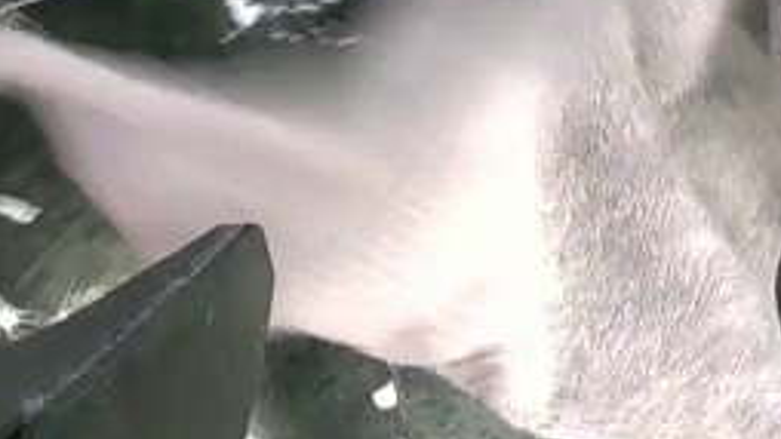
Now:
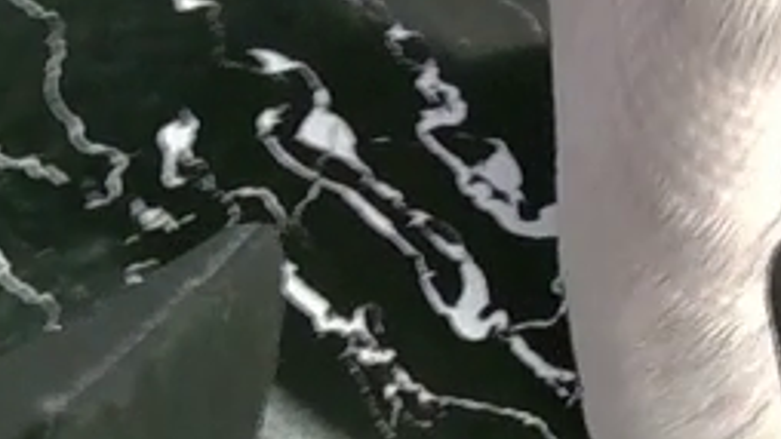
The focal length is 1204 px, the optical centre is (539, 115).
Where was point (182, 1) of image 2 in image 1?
out of view
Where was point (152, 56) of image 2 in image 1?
out of view
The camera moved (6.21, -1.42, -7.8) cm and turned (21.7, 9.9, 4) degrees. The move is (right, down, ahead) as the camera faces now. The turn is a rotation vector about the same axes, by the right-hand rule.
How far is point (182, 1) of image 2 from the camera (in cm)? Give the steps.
Match in image 1: out of view, so can't triangulate
Depth by eye ≈ 39.1 cm
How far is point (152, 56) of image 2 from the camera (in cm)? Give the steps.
Match in image 1: out of view, so can't triangulate
Depth by eye ≈ 38.2 cm
